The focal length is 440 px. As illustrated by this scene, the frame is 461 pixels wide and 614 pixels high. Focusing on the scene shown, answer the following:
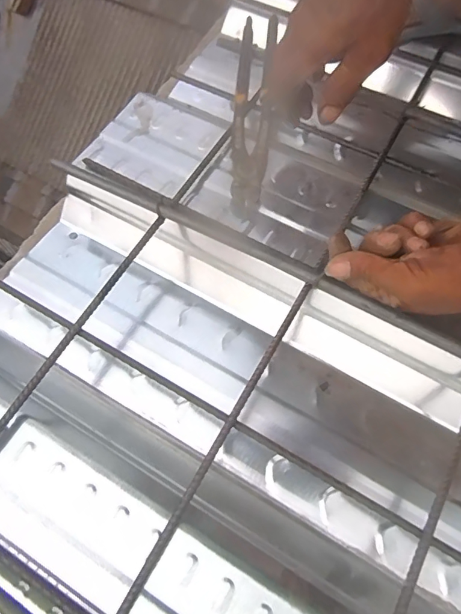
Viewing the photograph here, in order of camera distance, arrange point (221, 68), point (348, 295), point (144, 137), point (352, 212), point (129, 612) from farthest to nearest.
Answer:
point (221, 68) → point (144, 137) → point (352, 212) → point (348, 295) → point (129, 612)

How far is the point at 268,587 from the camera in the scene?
0.288m

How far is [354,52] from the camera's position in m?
0.308

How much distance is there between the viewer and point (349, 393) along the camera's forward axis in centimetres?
38.1

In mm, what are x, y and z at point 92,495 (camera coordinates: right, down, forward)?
(-98, 135, 311)

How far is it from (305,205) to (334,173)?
0.049 m

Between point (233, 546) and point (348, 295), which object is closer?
point (233, 546)

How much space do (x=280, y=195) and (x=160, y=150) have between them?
0.131m

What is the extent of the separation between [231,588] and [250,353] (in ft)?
0.590

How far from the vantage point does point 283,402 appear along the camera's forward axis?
379 mm

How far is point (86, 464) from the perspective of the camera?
0.318 metres

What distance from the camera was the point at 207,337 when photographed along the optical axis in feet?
1.317

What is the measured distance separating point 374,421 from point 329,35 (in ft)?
0.969

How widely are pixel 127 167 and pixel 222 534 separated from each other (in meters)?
0.336

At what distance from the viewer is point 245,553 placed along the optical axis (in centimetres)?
30.5

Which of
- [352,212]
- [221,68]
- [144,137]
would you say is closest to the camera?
[352,212]

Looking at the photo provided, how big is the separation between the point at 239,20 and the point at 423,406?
518 millimetres

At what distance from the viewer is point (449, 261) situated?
0.295 meters

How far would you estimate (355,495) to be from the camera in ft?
1.002

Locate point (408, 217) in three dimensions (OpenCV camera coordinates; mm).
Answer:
(140, -70, 343)

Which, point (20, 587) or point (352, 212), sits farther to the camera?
point (352, 212)

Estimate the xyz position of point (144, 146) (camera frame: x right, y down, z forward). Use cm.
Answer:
(-8.8, -16.4, 44.5)

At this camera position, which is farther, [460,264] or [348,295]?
[348,295]
